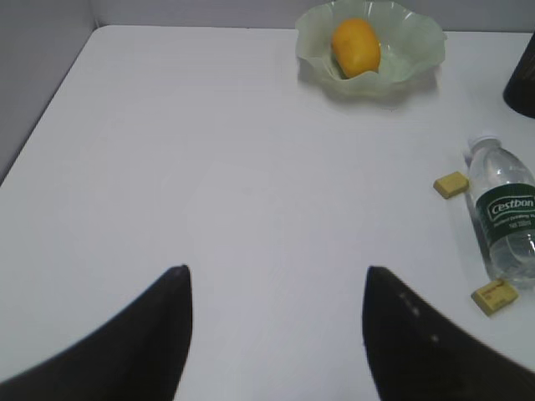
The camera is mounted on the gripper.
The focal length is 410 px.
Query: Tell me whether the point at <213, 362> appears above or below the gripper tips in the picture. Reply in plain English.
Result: In the picture, the point at <213, 362> is below the gripper tips.
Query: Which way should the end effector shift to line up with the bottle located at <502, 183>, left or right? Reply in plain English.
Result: Aligning the TCP with the bottle located at <502, 183> requires a shift to the right.
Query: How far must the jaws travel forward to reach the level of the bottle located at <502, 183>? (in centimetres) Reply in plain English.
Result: The forward offset of the bottle located at <502, 183> from the gripper's fingertips along the approach axis is 26.8 cm.
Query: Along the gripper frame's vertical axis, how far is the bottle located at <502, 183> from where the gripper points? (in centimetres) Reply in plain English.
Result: The up/down move of the end effector in its own frame that lines it up with the bottle located at <502, 183> is 6.6 cm down.
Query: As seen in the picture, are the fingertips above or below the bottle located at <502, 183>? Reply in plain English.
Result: In the picture, the fingertips are below the bottle located at <502, 183>.
